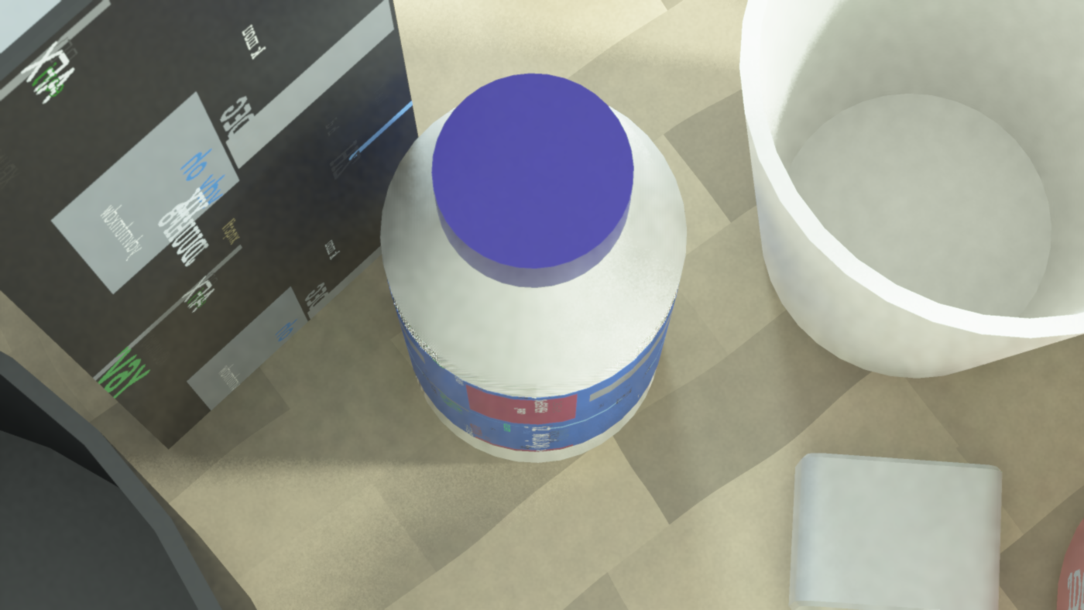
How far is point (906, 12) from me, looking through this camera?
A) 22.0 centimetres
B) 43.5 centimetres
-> B
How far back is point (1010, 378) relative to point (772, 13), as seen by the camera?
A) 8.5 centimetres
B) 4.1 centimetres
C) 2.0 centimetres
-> A
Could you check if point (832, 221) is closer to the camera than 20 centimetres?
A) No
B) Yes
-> A
